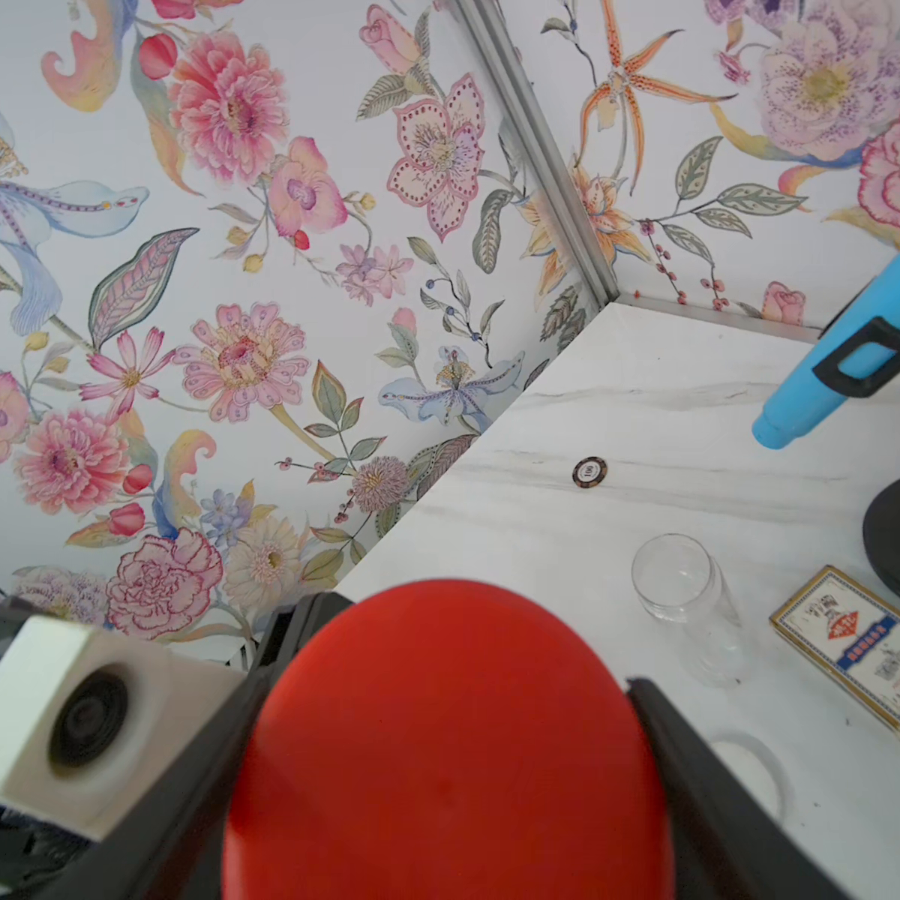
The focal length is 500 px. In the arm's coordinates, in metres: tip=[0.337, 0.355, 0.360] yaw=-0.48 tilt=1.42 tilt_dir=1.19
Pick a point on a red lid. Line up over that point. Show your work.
Red lid: pixel (450, 760)
Where the gripper would land: (449, 718)
Gap right in the picture ≈ 0.009 m
Gap up in the picture ≈ -0.013 m
Picture right, in the arm's axes = (cos(yaw), sin(yaw)) = (cos(-0.48), sin(-0.48)) = (0.887, -0.462)
Picture up, in the arm's axes = (-sin(yaw), cos(yaw)) = (0.462, 0.887)
Move = gap right * picture right + gap up * picture up = 0.009 * (0.887, -0.462) + (-0.013) * (0.462, 0.887) = (0.002, -0.016) m
New position = tip + move = (0.337, 0.355) + (0.002, -0.016) = (0.339, 0.339) m
Distance to move = sqrt(0.002^2 + (-0.016)^2) = 0.016 m
Lined up before the move (within 0.02 m)? 0.016 < 0.02, so yes
